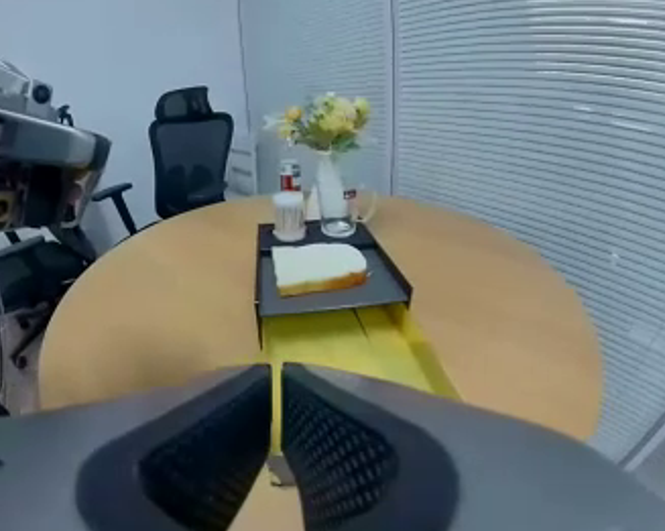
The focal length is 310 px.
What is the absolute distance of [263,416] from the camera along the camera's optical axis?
0.349 feet

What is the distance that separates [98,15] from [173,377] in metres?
2.022

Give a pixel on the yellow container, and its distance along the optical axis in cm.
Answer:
(365, 350), 41.1 cm

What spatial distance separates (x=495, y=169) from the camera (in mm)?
811

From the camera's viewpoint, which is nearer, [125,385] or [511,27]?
[125,385]

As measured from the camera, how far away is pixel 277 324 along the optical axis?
1.445ft

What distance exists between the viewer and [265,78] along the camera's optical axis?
1.465m

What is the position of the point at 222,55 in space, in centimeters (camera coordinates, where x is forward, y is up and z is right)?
(158.0, 132.6, -67.1)

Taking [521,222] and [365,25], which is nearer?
[521,222]

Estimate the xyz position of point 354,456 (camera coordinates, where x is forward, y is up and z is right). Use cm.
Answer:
(8.1, -5.3, 0.7)

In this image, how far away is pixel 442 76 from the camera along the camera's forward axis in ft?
2.644

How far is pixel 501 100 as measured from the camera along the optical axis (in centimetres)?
71.8

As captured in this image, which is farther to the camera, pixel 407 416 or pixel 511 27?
pixel 511 27

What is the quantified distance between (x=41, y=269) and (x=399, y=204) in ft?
4.794

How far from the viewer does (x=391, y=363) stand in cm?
39.5

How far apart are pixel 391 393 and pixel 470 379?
0.341m

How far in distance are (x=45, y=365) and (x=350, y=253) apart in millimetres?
485

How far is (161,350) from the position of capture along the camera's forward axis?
387 mm
